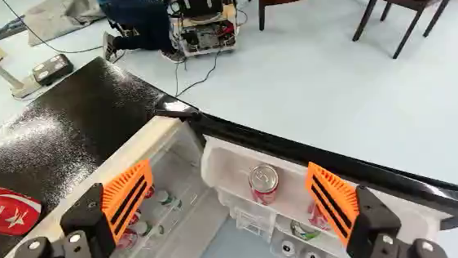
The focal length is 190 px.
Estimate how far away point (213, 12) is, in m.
1.476
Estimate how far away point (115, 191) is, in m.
0.132
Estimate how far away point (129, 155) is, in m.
0.347
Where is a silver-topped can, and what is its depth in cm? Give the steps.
Position in the image: (262, 177)
Opposite edges: (249, 184), (277, 184)
Size in pixels = 277 − 249 = 28 px
Physical size ≈ 5.1 cm
Distance from the camera = focal length × physical size / size in pixels = 190 × 5.1 / 28 = 34.6 cm
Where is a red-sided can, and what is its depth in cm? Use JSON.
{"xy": [15, 208], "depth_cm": 30.7}
